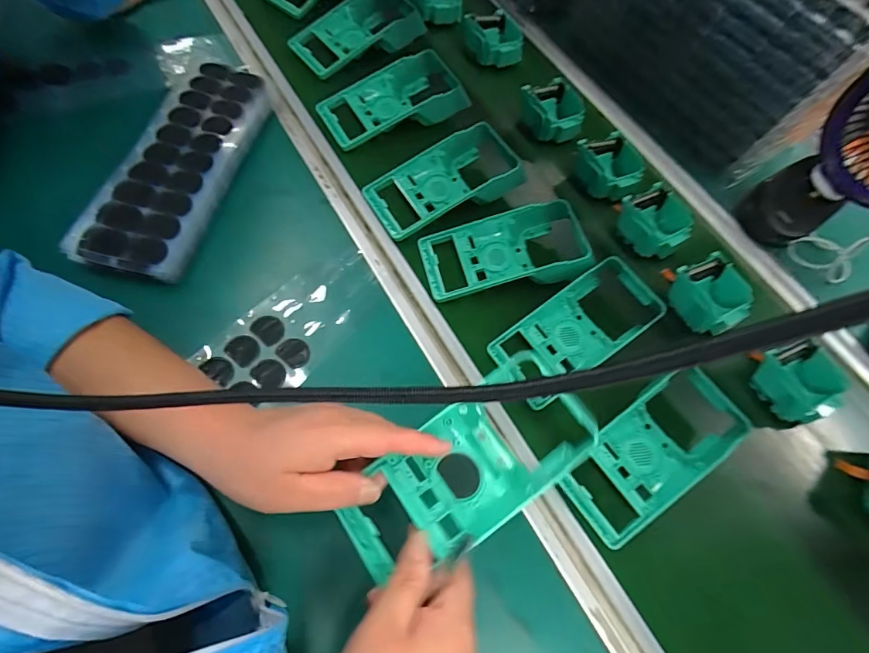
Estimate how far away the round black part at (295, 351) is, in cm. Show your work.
Opposite edges: (282, 342), (306, 364)
True size ≈ 3.1 cm
Size in the image = √((306 − 282)² + (364 − 342)²) = 33 px
Focal length ≈ 430 px
Distance from the camera = focal length × true size ÷ size in the image = 430 × 3.1 ÷ 33 = 40.4 cm
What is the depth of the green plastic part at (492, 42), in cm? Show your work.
Opposite edges: (463, 38), (523, 38)
True size ≈ 9.1 cm
Size in the image = 523 − 463 = 60 px
Distance from the camera = focal length × true size ÷ size in the image = 430 × 9.1 ÷ 60 = 65.2 cm
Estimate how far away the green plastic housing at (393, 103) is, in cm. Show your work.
Opposite edges: (332, 137), (453, 73)
True size ≈ 17.7 cm
Size in the image = √((453 − 332)² + (137 − 73)²) = 137 px
Distance from the camera = focal length × true size ÷ size in the image = 430 × 17.7 ÷ 137 = 55.6 cm
